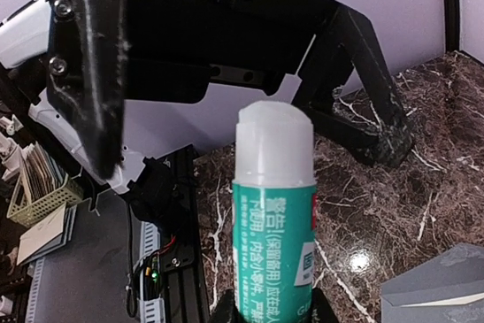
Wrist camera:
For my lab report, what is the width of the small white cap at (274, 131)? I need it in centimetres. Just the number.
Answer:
2.0
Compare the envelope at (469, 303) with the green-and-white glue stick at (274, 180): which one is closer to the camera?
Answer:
green-and-white glue stick
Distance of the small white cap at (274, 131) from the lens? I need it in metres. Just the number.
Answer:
0.074
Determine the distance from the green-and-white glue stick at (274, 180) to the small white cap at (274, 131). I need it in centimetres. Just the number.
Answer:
1.2
